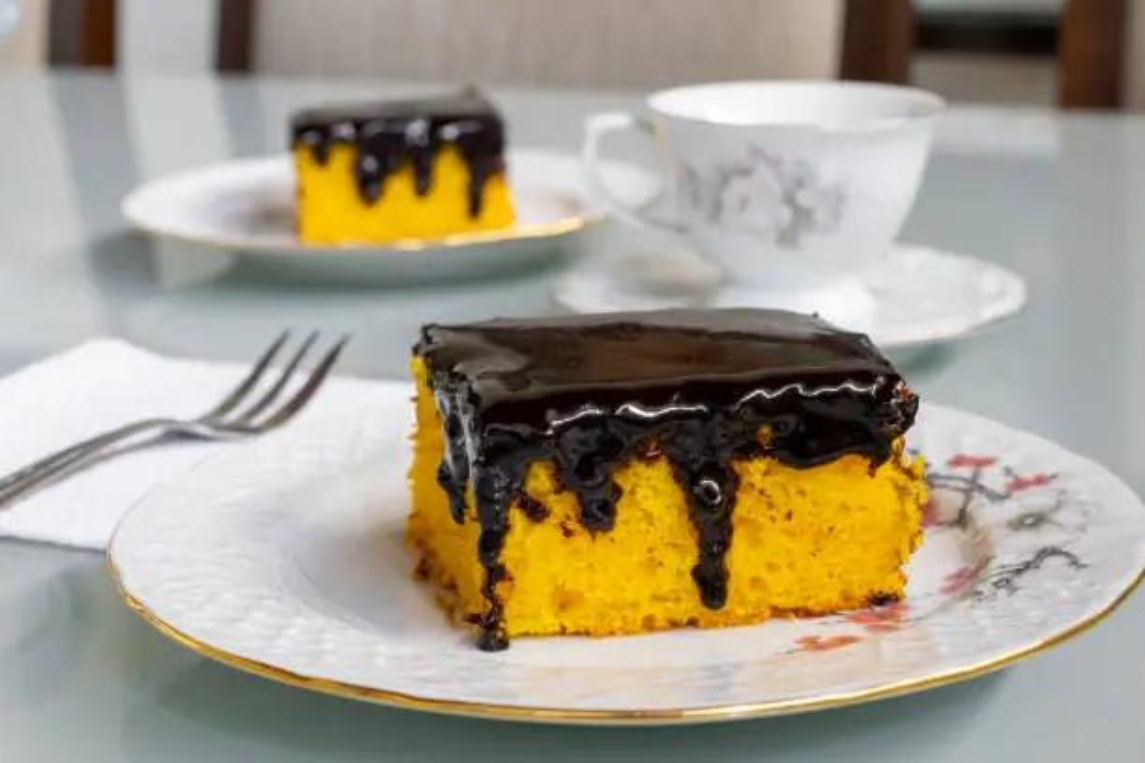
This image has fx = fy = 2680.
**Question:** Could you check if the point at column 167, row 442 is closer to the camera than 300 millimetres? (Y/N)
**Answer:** N.

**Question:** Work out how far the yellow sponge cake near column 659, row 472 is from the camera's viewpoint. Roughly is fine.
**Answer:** About 57 centimetres.

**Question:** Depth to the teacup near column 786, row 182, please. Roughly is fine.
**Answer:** About 77 centimetres.

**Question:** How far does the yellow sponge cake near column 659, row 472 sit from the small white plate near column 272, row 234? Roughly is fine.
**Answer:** About 34 centimetres.

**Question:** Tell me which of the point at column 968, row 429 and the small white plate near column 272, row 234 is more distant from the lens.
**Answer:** The small white plate near column 272, row 234.

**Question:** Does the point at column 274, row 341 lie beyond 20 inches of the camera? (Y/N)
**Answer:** Y.

